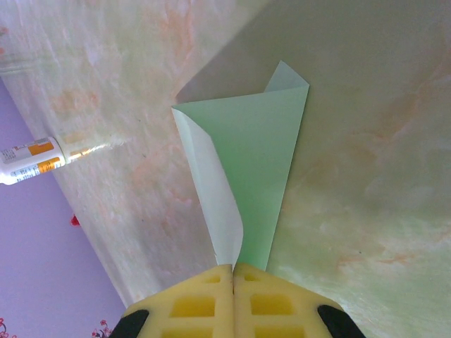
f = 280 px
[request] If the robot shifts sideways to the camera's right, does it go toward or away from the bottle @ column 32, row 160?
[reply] away from
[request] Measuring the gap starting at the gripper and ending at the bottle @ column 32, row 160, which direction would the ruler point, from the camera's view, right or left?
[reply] left
